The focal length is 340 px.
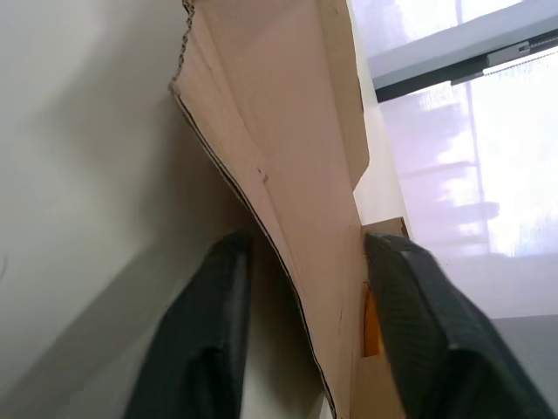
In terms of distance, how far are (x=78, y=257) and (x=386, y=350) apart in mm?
72

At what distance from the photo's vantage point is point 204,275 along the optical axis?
71mm

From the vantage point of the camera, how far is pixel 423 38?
0.799m

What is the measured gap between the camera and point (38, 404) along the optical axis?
2.48 inches

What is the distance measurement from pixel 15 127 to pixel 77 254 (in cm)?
2.8

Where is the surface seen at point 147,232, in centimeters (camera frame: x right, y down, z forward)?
(-3.3, 0.6, 8.8)

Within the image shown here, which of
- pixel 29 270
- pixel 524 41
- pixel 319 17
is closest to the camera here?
pixel 29 270

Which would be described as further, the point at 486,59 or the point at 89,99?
the point at 486,59

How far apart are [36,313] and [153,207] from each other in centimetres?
3.6

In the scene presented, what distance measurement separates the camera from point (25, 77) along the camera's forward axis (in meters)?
0.071

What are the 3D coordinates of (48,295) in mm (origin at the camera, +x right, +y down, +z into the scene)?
(-45, 17, 67)

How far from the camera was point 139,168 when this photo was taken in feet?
0.296

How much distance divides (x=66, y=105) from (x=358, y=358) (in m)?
0.177

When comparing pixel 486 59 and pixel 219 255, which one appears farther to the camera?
pixel 486 59

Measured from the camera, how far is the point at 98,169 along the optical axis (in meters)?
0.080

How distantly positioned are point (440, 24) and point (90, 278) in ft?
3.042

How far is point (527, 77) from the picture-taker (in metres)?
0.774

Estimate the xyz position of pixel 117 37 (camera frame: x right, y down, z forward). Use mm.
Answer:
(-44, -47, 95)

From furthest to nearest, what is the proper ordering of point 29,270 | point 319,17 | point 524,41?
point 524,41 → point 319,17 → point 29,270

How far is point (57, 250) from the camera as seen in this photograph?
0.070 m

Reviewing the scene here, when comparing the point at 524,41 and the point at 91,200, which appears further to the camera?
the point at 524,41

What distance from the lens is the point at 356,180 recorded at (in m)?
0.307

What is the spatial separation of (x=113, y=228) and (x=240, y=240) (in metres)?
0.030
